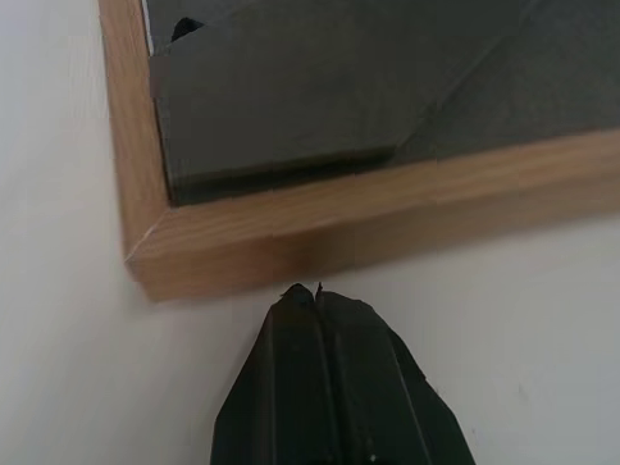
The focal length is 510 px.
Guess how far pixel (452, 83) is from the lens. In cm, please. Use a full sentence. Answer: The camera depth at pixel (452, 83) is 10.1 cm.
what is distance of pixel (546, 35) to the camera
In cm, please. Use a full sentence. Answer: The distance from the camera to pixel (546, 35) is 11.0 cm.
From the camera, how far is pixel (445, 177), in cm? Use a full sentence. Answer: The z-distance from the camera to pixel (445, 177) is 9.1 cm.
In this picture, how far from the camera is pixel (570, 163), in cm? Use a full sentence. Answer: From the viewpoint of this photo, pixel (570, 163) is 9.5 cm away.
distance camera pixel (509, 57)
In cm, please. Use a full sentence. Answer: From the viewpoint of this photo, pixel (509, 57) is 10.6 cm away.
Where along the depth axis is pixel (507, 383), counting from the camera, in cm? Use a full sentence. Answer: The range from the camera to pixel (507, 383) is 9.5 cm.
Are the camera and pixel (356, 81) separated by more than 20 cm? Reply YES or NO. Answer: NO.
